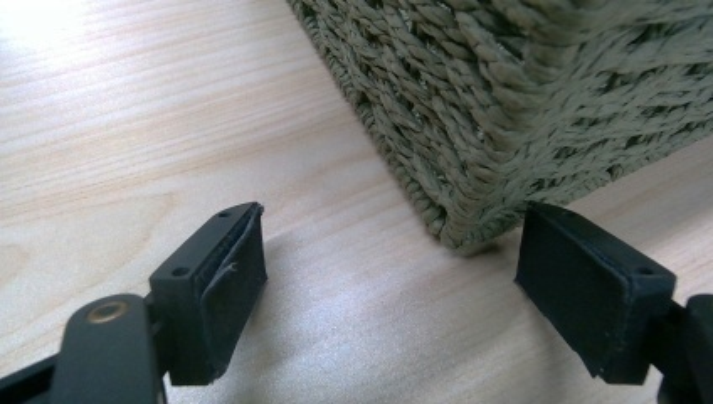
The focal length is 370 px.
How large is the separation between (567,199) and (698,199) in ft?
0.15

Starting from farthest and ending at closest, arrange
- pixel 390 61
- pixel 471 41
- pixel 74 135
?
pixel 74 135 → pixel 390 61 → pixel 471 41

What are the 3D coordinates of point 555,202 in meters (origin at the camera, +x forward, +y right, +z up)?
(0.109, 0.060, 0.000)

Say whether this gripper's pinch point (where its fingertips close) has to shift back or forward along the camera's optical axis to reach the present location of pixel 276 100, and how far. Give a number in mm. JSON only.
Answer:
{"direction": "forward", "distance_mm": 24}

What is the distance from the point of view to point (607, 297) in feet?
0.21

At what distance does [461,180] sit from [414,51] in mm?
32

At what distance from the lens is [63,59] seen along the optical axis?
0.480ft

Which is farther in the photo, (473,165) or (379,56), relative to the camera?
(379,56)

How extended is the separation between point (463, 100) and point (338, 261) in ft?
0.19

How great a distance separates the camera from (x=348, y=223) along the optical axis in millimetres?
113

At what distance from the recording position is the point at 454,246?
106 millimetres

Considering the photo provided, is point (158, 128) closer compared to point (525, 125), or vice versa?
point (525, 125)

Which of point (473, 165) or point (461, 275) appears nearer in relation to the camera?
point (473, 165)

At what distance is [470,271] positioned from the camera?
0.11m

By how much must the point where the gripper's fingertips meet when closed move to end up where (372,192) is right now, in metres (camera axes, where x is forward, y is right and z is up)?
(0.006, -0.005, 0.011)

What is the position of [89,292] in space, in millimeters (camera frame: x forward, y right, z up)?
(102, -76, -25)

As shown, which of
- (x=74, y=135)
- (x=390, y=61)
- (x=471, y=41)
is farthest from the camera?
(x=74, y=135)

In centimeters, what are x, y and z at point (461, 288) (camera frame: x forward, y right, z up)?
(10.4, 3.0, -2.5)

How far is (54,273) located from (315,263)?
0.247 ft

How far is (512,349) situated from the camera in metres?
0.10

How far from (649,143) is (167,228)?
5.79 inches

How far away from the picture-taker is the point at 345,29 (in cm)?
11.7

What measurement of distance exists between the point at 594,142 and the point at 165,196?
12.3 cm

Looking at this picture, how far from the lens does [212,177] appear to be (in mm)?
121

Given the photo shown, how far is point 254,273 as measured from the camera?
85 millimetres

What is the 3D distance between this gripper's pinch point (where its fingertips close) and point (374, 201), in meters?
0.01

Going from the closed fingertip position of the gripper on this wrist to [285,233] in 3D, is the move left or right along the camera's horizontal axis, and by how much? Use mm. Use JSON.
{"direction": "left", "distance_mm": 32}
